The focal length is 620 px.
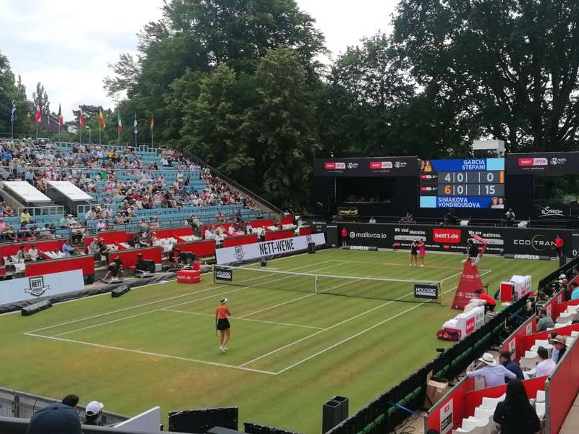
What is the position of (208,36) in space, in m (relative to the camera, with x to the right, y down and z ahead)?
(-8.87, -19.86, 67.92)

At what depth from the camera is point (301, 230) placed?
1944 inches

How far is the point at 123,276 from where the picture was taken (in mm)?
34544

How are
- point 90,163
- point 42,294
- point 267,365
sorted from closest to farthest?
point 267,365 < point 42,294 < point 90,163

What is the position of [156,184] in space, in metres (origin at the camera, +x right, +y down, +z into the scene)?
(-10.53, -2.56, 49.07)

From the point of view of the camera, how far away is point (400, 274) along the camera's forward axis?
35.4 m

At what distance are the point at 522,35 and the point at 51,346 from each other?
50676 mm

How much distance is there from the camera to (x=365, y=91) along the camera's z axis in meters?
68.6

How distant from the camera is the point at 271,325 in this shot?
2316 cm

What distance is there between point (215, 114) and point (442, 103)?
24.2 m

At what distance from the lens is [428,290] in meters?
26.9

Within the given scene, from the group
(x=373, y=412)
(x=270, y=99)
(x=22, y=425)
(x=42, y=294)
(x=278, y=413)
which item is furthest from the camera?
(x=270, y=99)

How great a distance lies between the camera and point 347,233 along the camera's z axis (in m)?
49.2

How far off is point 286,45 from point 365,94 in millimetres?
10420

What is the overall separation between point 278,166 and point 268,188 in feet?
7.98

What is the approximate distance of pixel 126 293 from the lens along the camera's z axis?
30318 millimetres

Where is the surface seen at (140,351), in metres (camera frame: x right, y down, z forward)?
(-4.77, 4.33, 19.84)

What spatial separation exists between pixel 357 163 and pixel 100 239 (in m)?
25.4

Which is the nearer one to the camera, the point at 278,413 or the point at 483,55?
the point at 278,413

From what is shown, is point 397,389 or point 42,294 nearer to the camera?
point 397,389

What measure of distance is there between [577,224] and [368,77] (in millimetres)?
30740

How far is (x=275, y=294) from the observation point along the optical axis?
2959 centimetres

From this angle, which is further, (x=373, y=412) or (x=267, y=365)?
(x=267, y=365)
